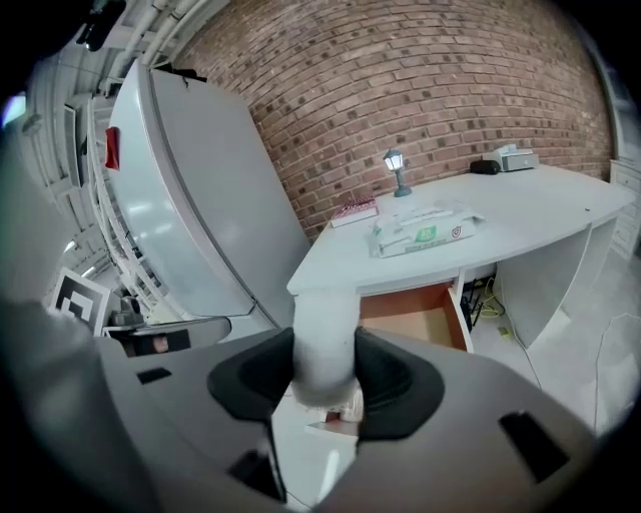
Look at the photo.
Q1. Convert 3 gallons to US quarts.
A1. 3 gallons is equal to 12 US quarts.

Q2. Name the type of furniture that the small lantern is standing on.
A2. A white desk or table

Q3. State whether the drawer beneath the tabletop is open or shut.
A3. The drawer is open.

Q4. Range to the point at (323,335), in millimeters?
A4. approx. 93 mm

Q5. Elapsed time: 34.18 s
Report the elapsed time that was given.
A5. The elapsed time is 34.18 s.

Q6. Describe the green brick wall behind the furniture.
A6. The brick wall is not green; it is reddish-brown.

